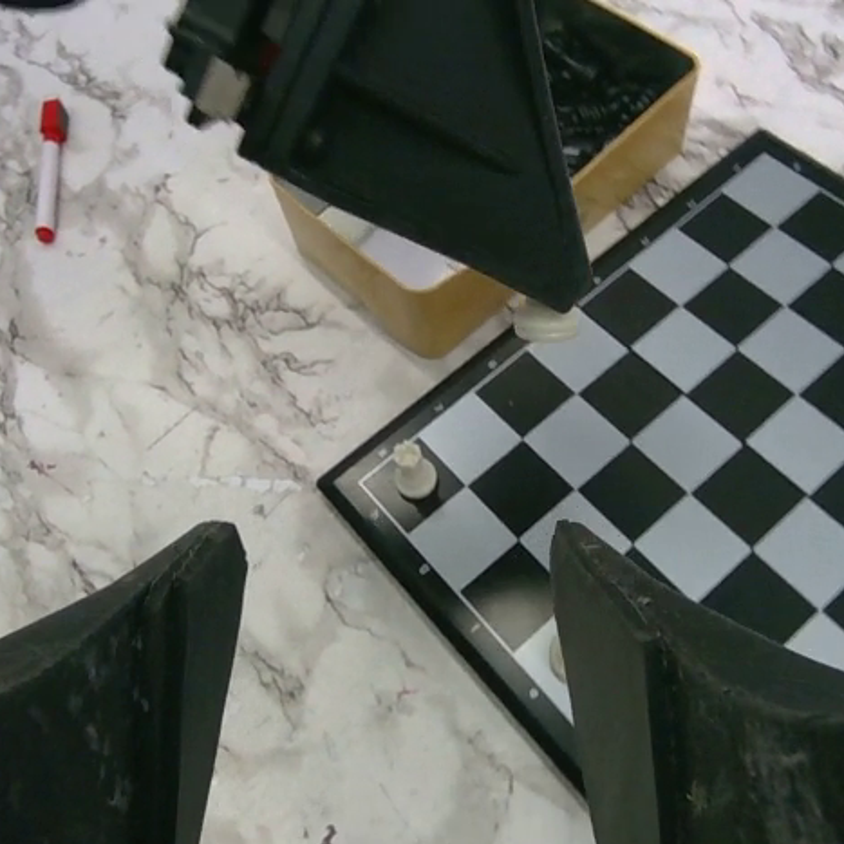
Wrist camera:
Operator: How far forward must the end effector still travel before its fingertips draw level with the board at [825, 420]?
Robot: about 12.9 cm
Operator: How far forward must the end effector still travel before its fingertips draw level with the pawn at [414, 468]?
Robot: about 11.6 cm
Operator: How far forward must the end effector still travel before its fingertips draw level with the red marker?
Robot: about 37.2 cm
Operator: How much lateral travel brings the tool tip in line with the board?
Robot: right: 17.0 cm
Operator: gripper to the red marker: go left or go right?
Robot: left
